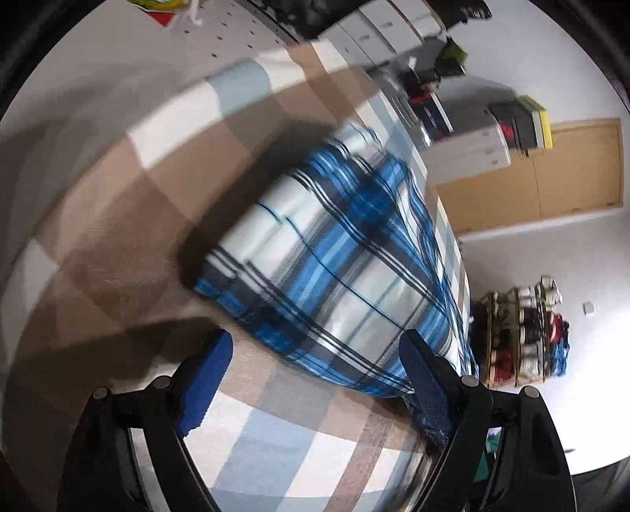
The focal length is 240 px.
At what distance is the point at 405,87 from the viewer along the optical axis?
0.89 metres

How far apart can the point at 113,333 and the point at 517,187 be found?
2336 millimetres

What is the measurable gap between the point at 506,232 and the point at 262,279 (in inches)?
97.24

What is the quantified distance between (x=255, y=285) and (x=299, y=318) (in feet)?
0.10

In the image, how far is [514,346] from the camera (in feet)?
3.44

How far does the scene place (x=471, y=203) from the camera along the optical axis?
69.26 inches

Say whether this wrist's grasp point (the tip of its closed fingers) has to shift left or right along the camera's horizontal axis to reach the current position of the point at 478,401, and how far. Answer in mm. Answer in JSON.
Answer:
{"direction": "right", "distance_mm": 51}

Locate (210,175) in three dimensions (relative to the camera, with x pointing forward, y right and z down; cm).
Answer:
(13.5, -6.5, -5.8)

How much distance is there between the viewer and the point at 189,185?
12.5 cm

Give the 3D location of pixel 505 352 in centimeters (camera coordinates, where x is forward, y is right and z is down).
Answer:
(106.3, 113.1, 48.9)

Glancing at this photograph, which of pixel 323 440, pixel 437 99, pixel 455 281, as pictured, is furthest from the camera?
pixel 437 99

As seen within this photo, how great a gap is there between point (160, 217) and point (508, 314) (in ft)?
5.73

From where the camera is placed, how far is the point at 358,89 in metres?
0.30

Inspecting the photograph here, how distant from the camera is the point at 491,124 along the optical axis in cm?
88.2

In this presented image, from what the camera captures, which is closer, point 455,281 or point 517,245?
point 455,281

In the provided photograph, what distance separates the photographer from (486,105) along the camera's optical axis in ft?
3.37

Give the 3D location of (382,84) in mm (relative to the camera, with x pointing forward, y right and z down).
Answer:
(856, 313, -851)

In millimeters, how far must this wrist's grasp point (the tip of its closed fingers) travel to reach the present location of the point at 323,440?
117

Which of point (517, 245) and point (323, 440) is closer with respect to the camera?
point (323, 440)

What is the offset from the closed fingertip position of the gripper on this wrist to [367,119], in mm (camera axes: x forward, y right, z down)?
(174, 79, -254)

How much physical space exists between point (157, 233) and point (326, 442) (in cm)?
20.2

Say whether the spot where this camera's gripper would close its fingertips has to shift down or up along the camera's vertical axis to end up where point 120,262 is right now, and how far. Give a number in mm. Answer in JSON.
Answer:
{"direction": "up", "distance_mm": 38}

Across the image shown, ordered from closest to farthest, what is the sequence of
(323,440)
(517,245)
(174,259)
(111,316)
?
(111,316), (174,259), (323,440), (517,245)

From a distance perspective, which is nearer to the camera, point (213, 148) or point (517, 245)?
point (213, 148)

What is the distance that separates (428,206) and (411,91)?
0.91 m

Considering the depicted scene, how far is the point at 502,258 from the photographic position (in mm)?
1650

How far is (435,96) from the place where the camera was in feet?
2.70
